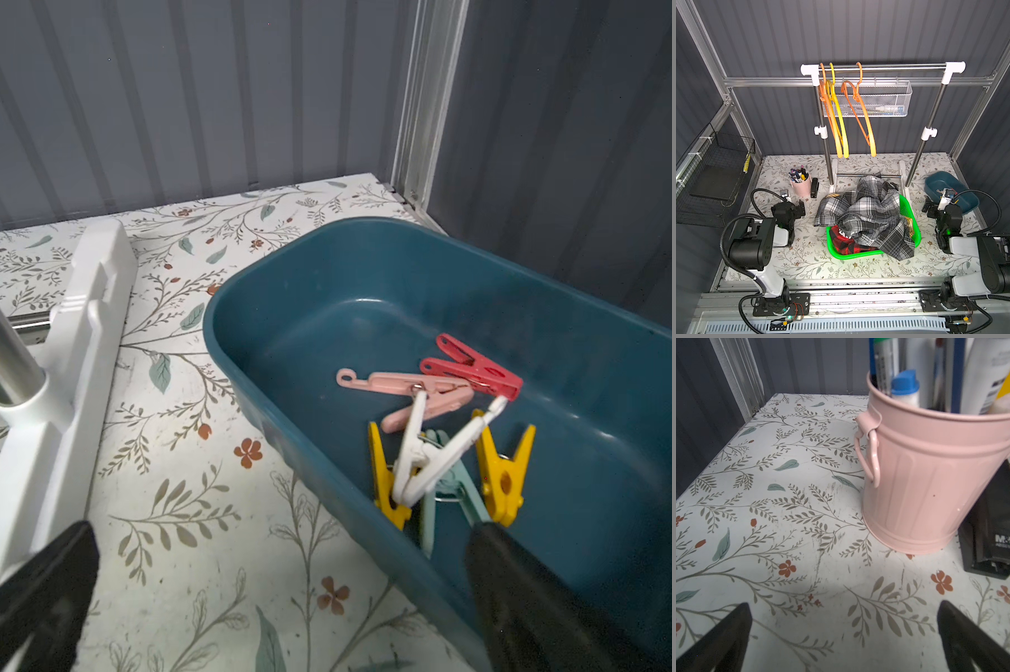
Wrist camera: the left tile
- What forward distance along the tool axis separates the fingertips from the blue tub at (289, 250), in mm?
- The blue tub at (289, 250): 174 millimeters.
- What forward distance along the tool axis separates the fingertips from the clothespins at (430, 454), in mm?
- The clothespins at (430, 454): 73 millimeters.
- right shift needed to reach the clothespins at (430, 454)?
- Yes
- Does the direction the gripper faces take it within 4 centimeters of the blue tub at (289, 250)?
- Yes
